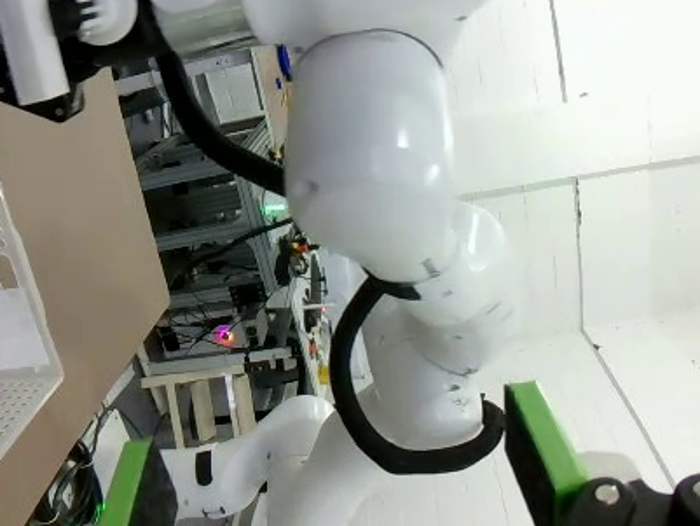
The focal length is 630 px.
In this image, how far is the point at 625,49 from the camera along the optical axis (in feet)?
10.741

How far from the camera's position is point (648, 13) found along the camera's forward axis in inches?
125.87

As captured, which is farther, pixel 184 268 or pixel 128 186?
pixel 184 268

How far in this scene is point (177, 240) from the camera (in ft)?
7.384

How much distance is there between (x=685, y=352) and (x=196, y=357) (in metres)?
2.687

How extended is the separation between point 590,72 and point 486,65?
616 mm

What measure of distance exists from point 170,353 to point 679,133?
3077 millimetres

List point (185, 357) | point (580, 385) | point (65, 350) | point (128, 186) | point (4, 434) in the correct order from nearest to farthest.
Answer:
point (4, 434)
point (65, 350)
point (128, 186)
point (185, 357)
point (580, 385)

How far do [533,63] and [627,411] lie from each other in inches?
76.02

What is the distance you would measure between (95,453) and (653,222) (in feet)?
11.644

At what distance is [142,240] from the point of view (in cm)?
93.8

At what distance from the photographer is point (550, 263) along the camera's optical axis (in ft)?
12.038

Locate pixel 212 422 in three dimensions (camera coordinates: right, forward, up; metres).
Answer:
(-0.492, 2.204, -0.577)

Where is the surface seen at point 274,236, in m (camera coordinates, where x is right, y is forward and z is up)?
(-0.265, 2.233, 0.093)

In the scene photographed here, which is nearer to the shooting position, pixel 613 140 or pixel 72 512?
pixel 72 512

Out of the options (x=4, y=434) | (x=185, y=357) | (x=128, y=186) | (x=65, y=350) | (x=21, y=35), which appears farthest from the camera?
(x=185, y=357)

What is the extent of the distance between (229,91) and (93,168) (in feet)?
8.726

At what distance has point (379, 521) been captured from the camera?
267.8 cm

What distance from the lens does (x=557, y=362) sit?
3.504 m

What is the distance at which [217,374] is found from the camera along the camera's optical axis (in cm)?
213.9

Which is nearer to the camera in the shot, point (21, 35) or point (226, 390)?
point (21, 35)

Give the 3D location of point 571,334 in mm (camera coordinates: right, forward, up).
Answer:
(1373, 3746, -443)

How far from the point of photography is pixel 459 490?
2767 mm
